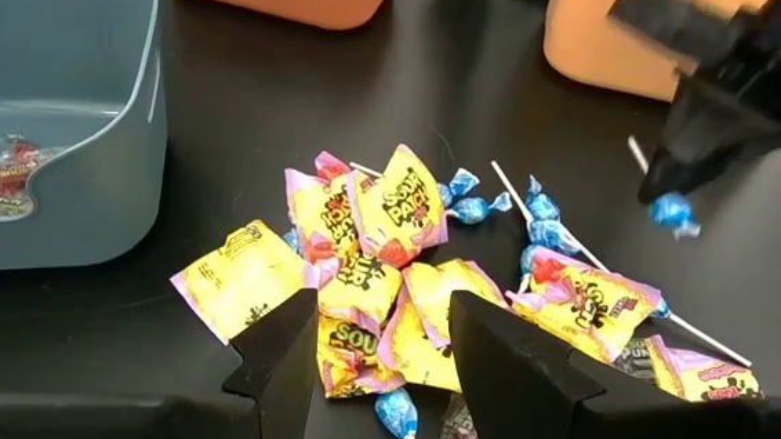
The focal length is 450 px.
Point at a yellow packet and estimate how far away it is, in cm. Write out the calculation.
Pixel: (239, 280)
Opposite edges: (197, 314), (288, 247)
Apparent span = sqrt((288 - 197)^2 + (314 - 247)^2) = 113 px
Actual span: about 7.0 cm
Depth = focal length * actual span / apparent span = 450 * 7.0 / 113 = 27.9 cm
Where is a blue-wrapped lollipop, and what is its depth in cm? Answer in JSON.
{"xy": [396, 409], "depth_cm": 24.2}
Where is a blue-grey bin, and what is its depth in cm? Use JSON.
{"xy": [28, 55], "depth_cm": 33.2}
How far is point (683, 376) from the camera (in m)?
0.244
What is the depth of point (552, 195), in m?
0.355
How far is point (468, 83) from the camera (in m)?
0.432
